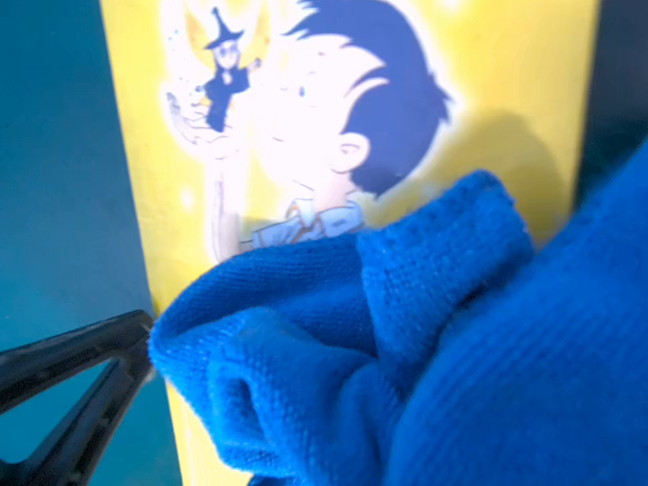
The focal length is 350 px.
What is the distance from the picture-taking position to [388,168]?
0.090 metres

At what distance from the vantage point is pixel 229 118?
11.3cm

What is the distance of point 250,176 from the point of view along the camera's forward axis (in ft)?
0.372

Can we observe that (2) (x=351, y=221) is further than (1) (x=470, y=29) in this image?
Yes

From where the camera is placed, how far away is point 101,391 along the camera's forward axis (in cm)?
13.3

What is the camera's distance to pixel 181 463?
16.6cm

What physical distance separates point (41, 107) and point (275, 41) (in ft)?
0.443

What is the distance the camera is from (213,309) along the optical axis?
9.8cm

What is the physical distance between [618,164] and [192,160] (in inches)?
4.83

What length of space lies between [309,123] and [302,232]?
1.15 inches

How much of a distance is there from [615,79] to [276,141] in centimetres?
8.6

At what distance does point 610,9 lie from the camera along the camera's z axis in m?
0.065

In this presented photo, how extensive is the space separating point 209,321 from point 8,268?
192 mm

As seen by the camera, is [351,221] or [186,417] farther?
[186,417]

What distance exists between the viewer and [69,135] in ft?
0.565

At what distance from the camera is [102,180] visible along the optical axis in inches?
6.59

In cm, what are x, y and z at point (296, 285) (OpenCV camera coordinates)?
(-0.6, 1.1, 9.6)

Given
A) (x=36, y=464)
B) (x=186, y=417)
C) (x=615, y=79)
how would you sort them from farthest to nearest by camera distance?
(x=186, y=417), (x=36, y=464), (x=615, y=79)

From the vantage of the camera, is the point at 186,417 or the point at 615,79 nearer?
the point at 615,79

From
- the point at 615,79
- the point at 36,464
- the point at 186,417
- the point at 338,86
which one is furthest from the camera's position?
the point at 186,417

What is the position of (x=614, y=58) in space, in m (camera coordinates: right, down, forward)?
(0.062, -0.037, 0.066)

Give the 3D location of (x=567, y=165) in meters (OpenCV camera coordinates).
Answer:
(0.055, -0.017, 0.071)

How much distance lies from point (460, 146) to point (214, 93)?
0.250 feet
